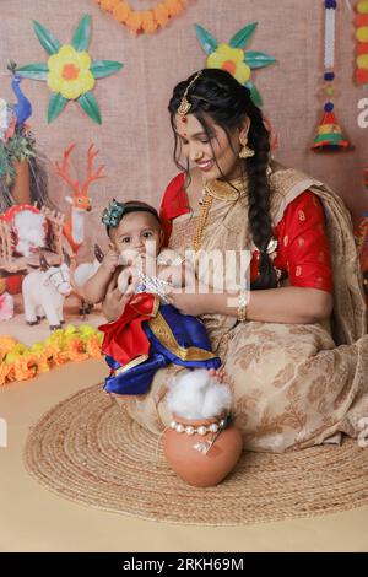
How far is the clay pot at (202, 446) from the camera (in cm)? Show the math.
Opposite edges: (163, 451), (242, 451)
Real size: about 26.3 cm
Size in the image = 242 - 163 = 79 px
Focal length: about 720 px
Depth = focal length * real size / size in the image = 720 * 26.3 / 79 = 239.7 cm
